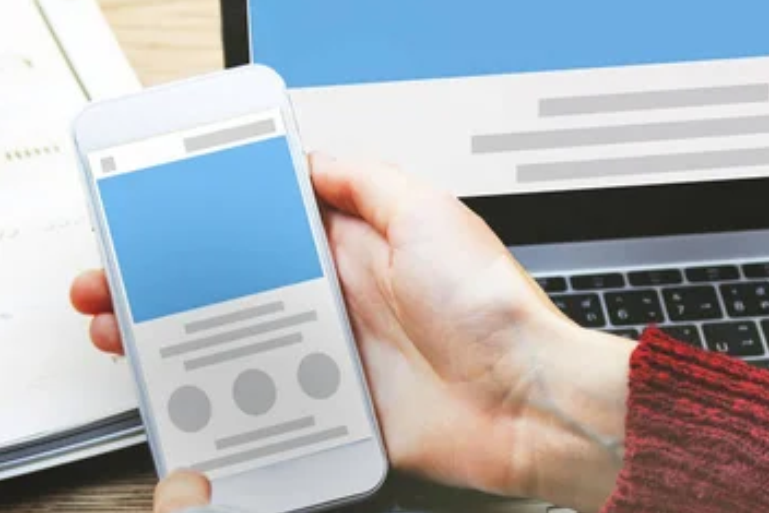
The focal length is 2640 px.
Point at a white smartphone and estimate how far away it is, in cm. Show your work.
Pixel: (228, 293)
Endpoints: (162, 88), (302, 511)
Size in the image = sqrt((302 - 162)**2 + (511 - 88)**2) = 446 px
Actual size ~ 12.9 cm
Distance from the camera = focal length * actual size / size in the image = 2640 * 12.9 / 446 = 76.4 cm
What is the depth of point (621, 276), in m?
0.83
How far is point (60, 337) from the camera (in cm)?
79.2
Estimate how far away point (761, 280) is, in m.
0.83
